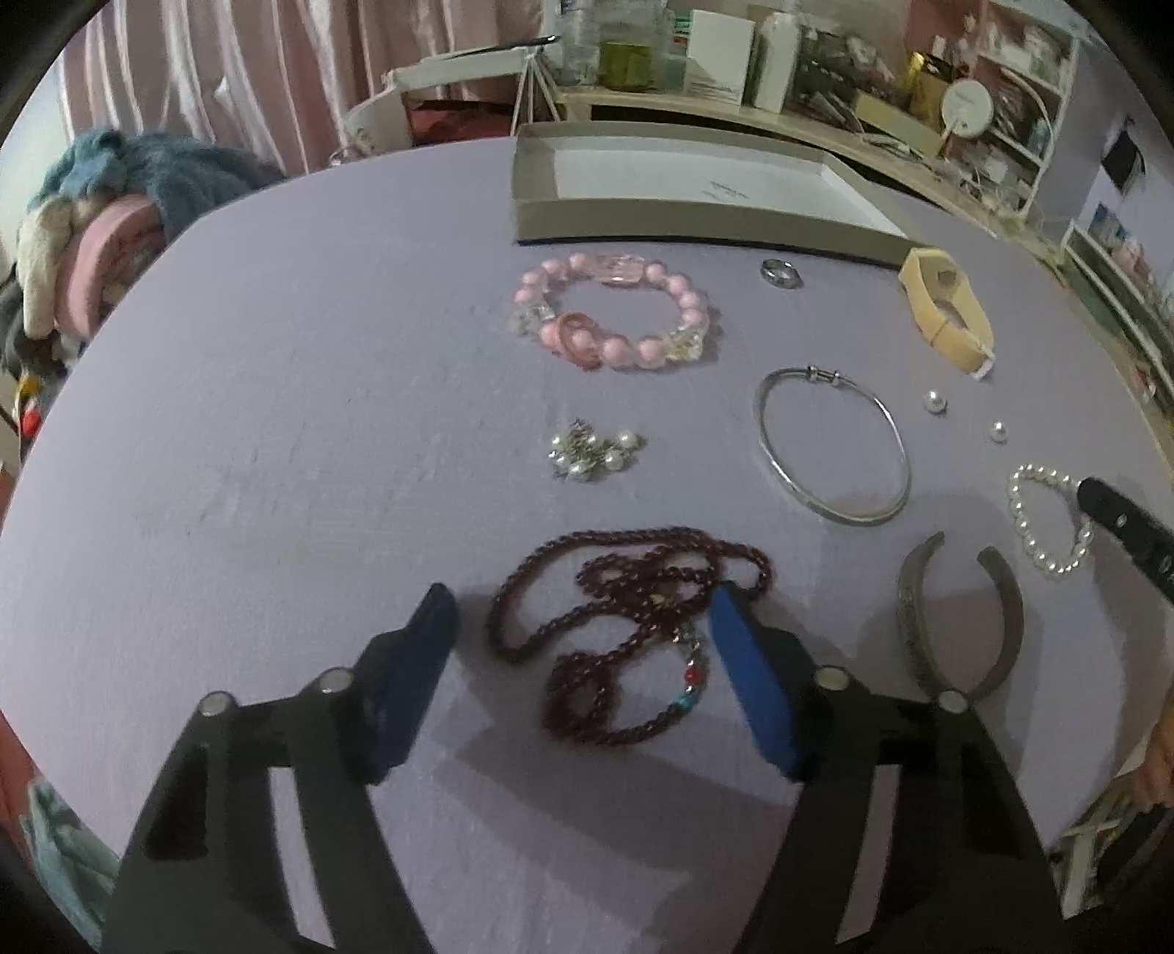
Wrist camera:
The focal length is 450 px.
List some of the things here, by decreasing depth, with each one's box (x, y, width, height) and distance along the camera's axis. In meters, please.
1. silver bangle: [754, 365, 157, 161]; 0.170 m
2. pink bead bracelet: [509, 252, 201, 118]; 0.167 m
3. pearl brooch: [548, 419, 95, 63]; 0.148 m
4. dark red bead necklace: [486, 527, 287, 219]; 0.126 m
5. dark metal cuff bracelet: [897, 532, 127, 170]; 0.108 m

